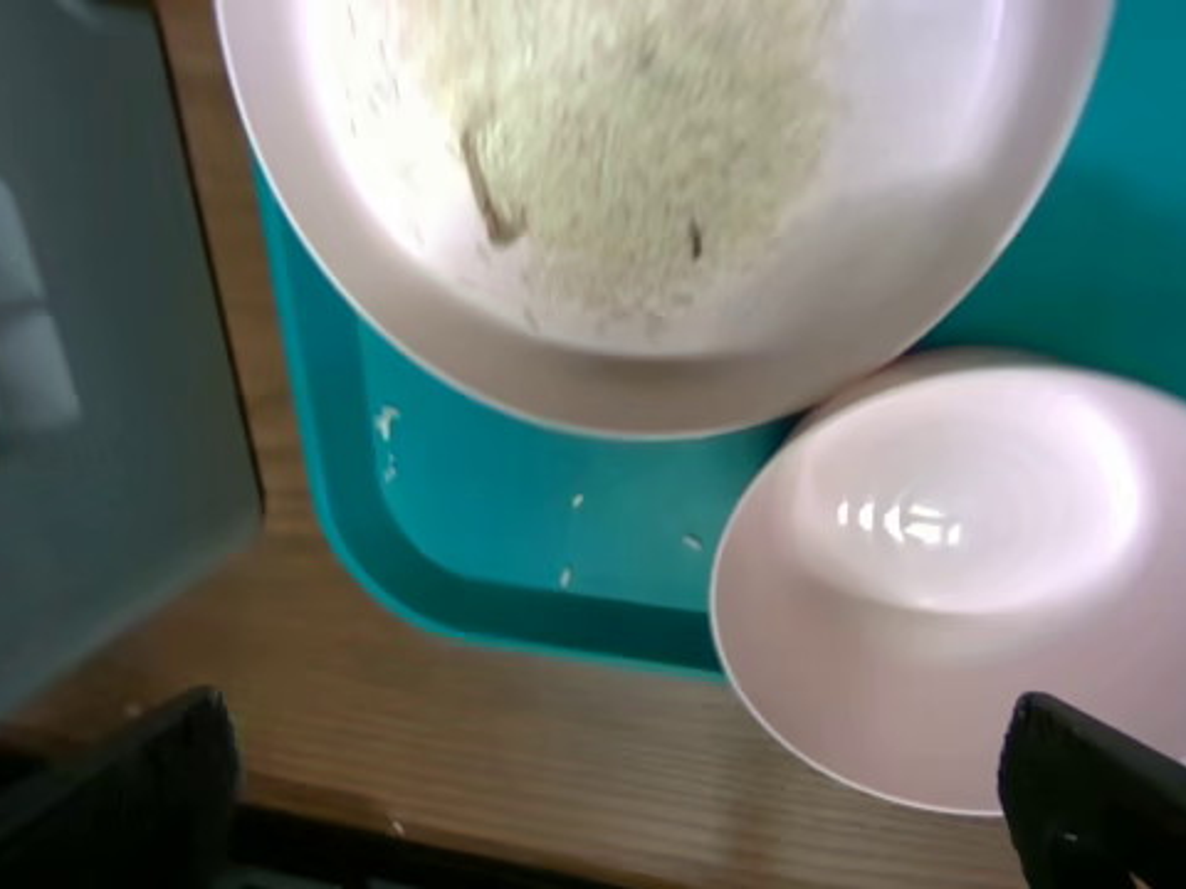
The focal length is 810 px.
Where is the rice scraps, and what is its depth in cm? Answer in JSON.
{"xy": [626, 124], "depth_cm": 18.8}
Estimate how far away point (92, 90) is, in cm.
19.5
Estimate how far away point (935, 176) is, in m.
0.181
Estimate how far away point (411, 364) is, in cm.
23.6
